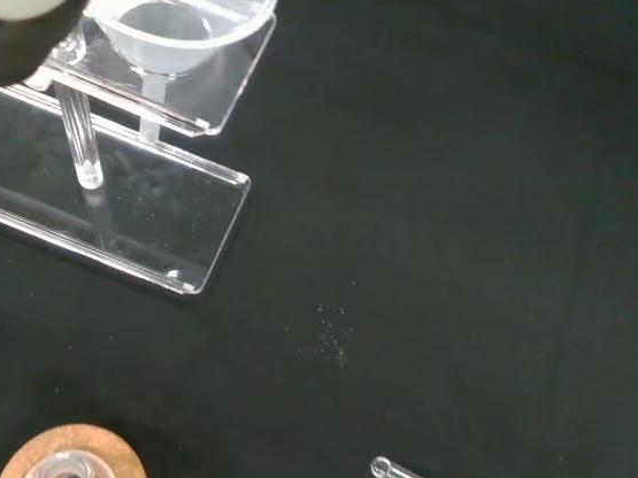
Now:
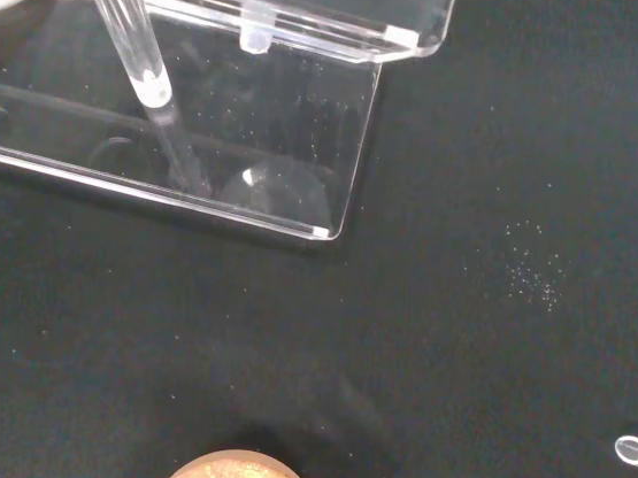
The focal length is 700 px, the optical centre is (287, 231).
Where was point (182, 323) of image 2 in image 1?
[75, 337]
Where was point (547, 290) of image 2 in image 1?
[341, 352]
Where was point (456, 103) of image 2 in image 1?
[298, 220]
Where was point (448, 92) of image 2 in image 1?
[294, 211]
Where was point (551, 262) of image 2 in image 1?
[346, 334]
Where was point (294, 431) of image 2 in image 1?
[141, 425]
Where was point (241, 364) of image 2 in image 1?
[112, 372]
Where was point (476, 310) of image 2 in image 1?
[289, 358]
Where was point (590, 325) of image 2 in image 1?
[367, 380]
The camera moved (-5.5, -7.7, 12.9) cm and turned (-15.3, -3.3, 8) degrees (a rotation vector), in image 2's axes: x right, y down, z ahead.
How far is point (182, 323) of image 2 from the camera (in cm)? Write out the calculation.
Match in image 1: (75, 337)
Lens distortion: small
Corrected for the turn = (75, 337) rotated by (15.3, 3.3, -8) degrees = (124, 174)
Shift in y = 174 − 323 = -149 px
Pixels from centre = 174 − 231 = -57 px
Depth = (focal length × move down − pixels from centre × move ahead) / shift = (700 × (-7.7) − (-57) × 12.9) / (-149) = (-5390 − (-735.3)) / (-149) = -4654.7 / (-149) = 31.2 cm
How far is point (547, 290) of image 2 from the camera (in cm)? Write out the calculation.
Match in image 1: (341, 352)
Lens distortion: small
Corrected for the turn = (341, 352) rotated by (15.3, 3.3, -8) degrees = (384, 153)
Shift in x = 384 − 547 = -163 px
Pixels from centre = 384 − 287 = 97 px
Depth = (focal length × move right − pixels from centre × move ahead) / shift = (700 × (-5.5) − 97 × 12.9) / (-163) = (-3850 − 1251.3) / (-163) = -5101.3 / (-163) = 31.3 cm
